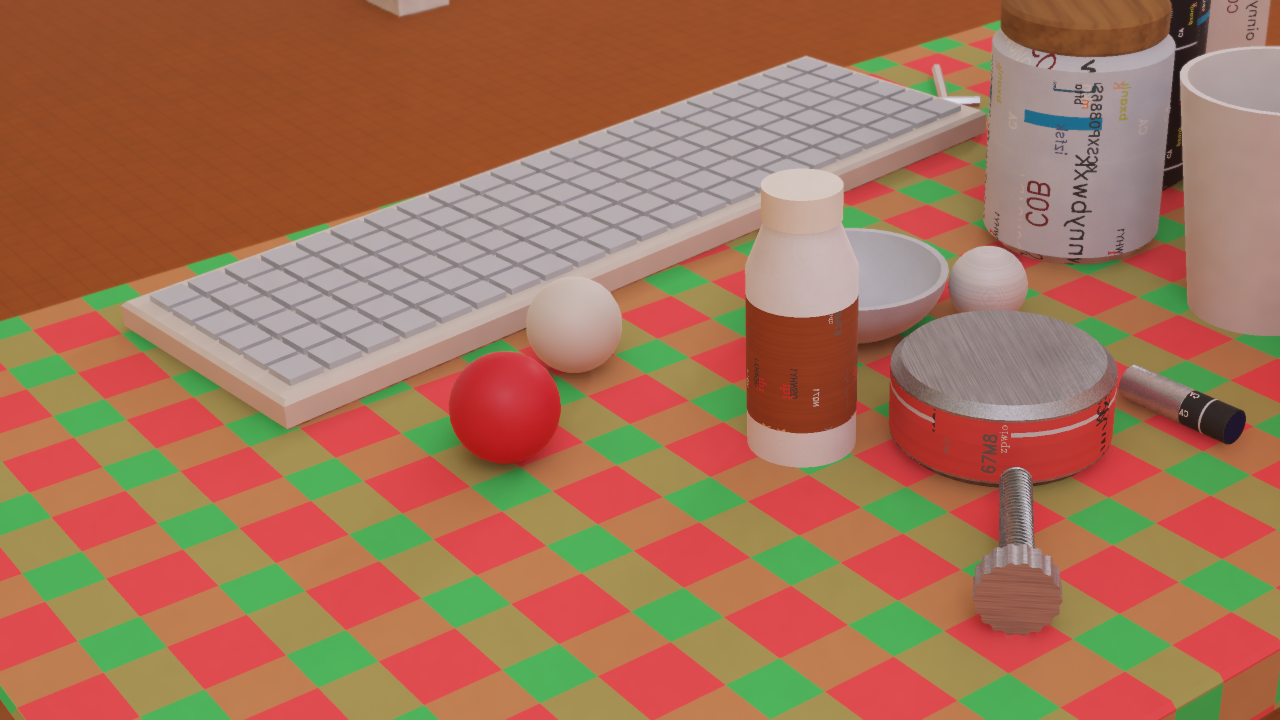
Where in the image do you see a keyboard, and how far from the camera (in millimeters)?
[528,234], 908 millimeters

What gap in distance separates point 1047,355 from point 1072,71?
162 mm

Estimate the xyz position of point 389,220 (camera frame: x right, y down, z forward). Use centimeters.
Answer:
(-11.7, -6.5, 92.8)

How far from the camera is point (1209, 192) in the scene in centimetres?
81.0

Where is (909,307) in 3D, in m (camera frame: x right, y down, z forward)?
(0.110, -0.022, 0.811)

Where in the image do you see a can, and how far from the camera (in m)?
(1002, 397), 0.722 m

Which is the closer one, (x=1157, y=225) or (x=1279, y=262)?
(x=1279, y=262)

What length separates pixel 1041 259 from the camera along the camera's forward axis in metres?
0.901

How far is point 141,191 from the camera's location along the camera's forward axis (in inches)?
103.56

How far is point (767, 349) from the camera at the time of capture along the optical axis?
28.84 inches

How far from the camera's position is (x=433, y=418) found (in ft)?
2.606

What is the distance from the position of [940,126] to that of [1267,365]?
261 mm

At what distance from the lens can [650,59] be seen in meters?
3.018

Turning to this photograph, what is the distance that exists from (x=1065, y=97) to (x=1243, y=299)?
0.116 m

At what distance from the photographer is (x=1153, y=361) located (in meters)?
0.815

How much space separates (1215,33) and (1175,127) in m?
0.118

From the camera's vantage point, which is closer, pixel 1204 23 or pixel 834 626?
pixel 834 626

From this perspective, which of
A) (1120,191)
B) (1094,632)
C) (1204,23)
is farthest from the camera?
(1204,23)

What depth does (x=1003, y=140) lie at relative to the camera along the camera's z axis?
34.96 inches
